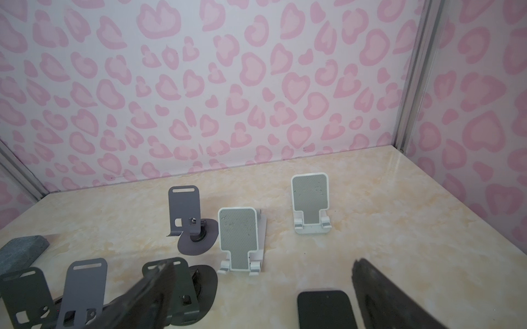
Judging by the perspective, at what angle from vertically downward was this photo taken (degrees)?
57
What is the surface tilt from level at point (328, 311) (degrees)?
4
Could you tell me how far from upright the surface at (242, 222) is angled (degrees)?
34
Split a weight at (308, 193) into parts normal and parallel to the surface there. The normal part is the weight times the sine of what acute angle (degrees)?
17
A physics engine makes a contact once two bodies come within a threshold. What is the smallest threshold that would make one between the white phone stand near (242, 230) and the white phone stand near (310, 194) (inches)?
2
